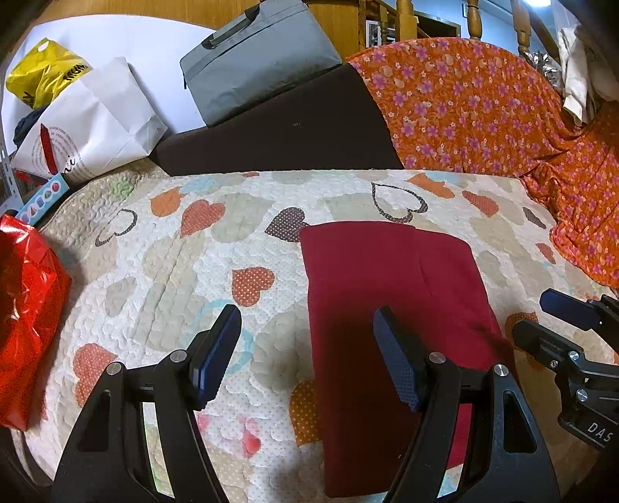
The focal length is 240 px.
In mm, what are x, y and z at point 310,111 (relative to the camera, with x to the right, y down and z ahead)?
(9, -309, 454)

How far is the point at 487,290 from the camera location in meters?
0.258

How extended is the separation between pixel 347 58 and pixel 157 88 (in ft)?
1.833

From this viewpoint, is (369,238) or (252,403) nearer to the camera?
(252,403)

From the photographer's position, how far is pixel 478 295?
18.1 cm

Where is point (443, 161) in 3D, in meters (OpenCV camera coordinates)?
(0.348, -0.235, 0.502)

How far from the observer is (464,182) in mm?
463

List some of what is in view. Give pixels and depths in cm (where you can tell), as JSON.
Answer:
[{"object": "dark red garment", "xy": [391, 302]}, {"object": "yellow bag", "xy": [43, 77]}, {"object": "dark cushion", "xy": [279, 143], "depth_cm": 50.1}, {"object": "red plastic bag", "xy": [27, 325]}, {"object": "white paper bag", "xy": [97, 124]}, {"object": "heart-patterned quilt", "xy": [194, 248], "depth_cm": 33.8}]

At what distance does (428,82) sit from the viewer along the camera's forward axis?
1.211 feet

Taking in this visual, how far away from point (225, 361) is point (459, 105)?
0.627m

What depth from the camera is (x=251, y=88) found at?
1.415 feet

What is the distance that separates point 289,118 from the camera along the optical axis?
0.467m

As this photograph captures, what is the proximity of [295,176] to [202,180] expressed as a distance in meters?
0.217

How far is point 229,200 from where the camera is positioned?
41.8 cm

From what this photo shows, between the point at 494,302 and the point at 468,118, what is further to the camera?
the point at 468,118

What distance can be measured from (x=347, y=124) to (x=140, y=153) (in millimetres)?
521

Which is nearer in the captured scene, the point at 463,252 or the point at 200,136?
the point at 463,252

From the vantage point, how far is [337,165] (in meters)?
0.524
